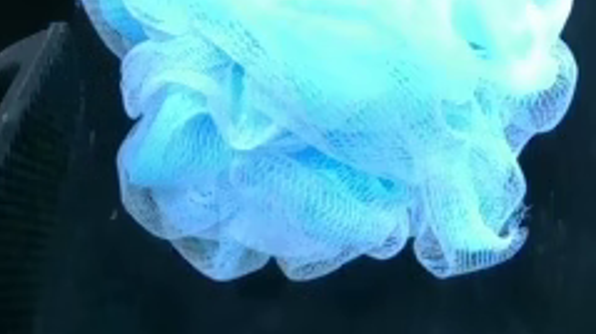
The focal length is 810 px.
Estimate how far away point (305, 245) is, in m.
0.22
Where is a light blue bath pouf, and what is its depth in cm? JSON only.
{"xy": [327, 33], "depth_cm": 19.2}
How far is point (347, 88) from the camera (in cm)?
18.9
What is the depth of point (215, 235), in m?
0.23
